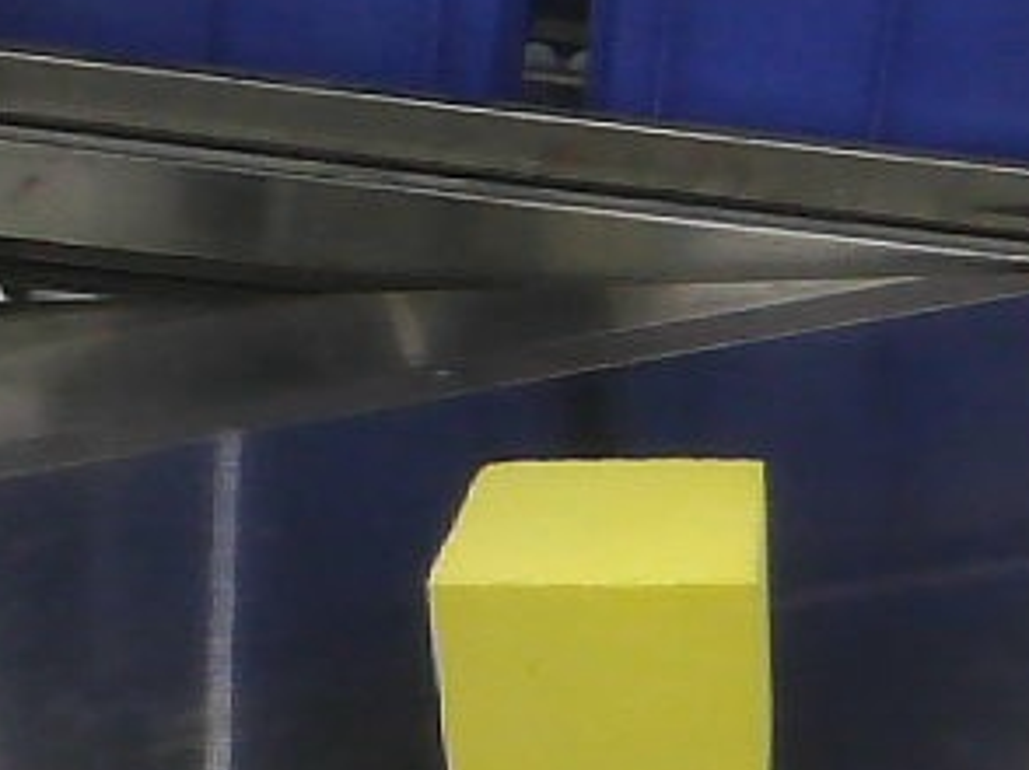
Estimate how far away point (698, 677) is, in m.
0.313
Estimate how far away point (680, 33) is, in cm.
77.0
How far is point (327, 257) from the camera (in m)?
0.716
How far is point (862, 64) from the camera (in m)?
0.779
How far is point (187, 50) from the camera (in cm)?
78.0
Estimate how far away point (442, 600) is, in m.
0.309
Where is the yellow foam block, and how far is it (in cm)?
(603, 631), 30.9 cm
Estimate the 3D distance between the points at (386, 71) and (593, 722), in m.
0.553
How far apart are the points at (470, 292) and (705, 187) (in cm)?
11.6
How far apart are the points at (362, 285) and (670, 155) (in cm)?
14.6
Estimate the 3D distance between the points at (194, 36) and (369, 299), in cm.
16.6
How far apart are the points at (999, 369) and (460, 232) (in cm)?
27.1
